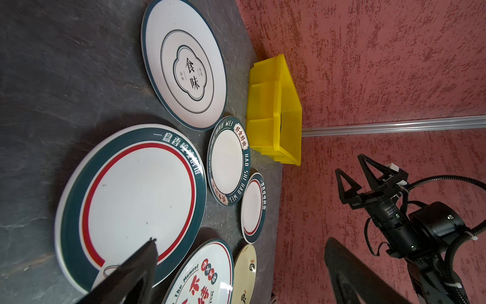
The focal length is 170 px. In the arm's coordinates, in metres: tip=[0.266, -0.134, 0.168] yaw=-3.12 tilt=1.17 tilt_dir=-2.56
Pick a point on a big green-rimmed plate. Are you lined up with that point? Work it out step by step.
Big green-rimmed plate: at (134, 196)
Going straight down, the gripper lands at: (94, 213)
Gap right in the picture ≈ 0.039 m
Gap up in the picture ≈ 0.006 m
Picture right, in the arm's axes = (cos(yaw), sin(yaw)) = (cos(-3.12), sin(-3.12)) = (-1.000, -0.022)
Picture up, in the arm's axes = (-sin(yaw), cos(yaw)) = (0.022, -1.000)
Move = gap right × picture right + gap up × picture up = 0.039 × (-1.000, -0.022) + 0.006 × (0.022, -1.000) = (-0.039, -0.007) m
Goal = tip + move = (0.266, -0.134) + (-0.039, -0.007) = (0.227, -0.141) m
Length of the move = √((-0.039)² + (-0.007)²) = 0.040 m
Lined up (within 0.02 m)? 0.040 ≥ 0.02, so no
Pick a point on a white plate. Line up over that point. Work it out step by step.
White plate: at (183, 57)
Going straight down, the gripper lands at: (94, 213)
Gap right in the picture ≈ 0.105 m
Gap up in the picture ≈ 0.194 m
Picture right, in the arm's axes = (cos(yaw), sin(yaw)) = (cos(-3.12), sin(-3.12)) = (-1.000, -0.022)
Picture up, in the arm's axes = (-sin(yaw), cos(yaw)) = (0.022, -1.000)
Move = gap right × picture right + gap up × picture up = 0.105 × (-1.000, -0.022) + 0.194 × (0.022, -1.000) = (-0.101, -0.196) m
Goal = tip + move = (0.266, -0.134) + (-0.101, -0.196) = (0.165, -0.330) m
Length of the move = √((-0.101)² + (-0.196)²) = 0.220 m
Lined up before the move (within 0.02 m)? 0.220 ≥ 0.02, so no
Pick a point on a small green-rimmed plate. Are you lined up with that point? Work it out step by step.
Small green-rimmed plate: at (228, 150)
Going straight down, the gripper lands at: (94, 213)
Gap right in the picture ≈ 0.245 m
Gap up in the picture ≈ 0.066 m
Picture right, in the arm's axes = (cos(yaw), sin(yaw)) = (cos(-3.12), sin(-3.12)) = (-1.000, -0.022)
Picture up, in the arm's axes = (-sin(yaw), cos(yaw)) = (0.022, -1.000)
Move = gap right × picture right + gap up × picture up = 0.245 × (-1.000, -0.022) + 0.066 × (0.022, -1.000) = (-0.244, -0.071) m
Goal = tip + move = (0.266, -0.134) + (-0.244, -0.071) = (0.022, -0.205) m
Length of the move = √((-0.244)² + (-0.071)²) = 0.254 m
Lined up (within 0.02 m)? 0.254 ≥ 0.02, so no
